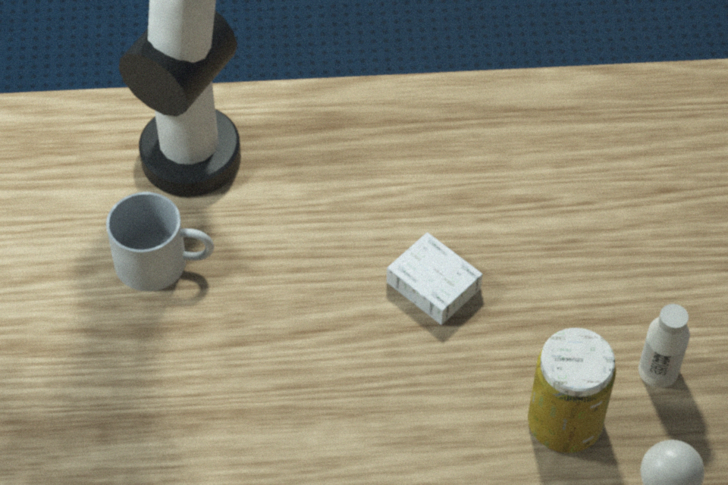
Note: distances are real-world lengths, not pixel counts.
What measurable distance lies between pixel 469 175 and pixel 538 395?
1.220 ft

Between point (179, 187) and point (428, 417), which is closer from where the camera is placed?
point (428, 417)

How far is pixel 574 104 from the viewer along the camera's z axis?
2.123 m

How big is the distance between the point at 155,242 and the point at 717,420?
67.6 cm

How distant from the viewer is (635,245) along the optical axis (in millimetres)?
1999

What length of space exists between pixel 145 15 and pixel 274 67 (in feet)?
0.875

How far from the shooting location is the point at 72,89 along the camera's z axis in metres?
2.959

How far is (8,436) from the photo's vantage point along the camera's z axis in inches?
72.79

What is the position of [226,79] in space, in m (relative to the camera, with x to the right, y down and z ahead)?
(-0.242, -0.286, 2.973)

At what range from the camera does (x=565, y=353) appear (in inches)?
69.11

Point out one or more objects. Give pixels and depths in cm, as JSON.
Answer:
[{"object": "jar", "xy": [571, 390], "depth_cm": 173.4}, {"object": "bottle", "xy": [665, 347], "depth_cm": 182.3}]

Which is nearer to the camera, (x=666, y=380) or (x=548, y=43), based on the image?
(x=666, y=380)

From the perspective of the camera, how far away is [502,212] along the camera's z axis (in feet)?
6.648

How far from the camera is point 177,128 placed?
196.6cm

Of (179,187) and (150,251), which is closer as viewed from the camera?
(150,251)

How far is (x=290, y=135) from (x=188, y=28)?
309 millimetres

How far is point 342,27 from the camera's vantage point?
3.045 meters
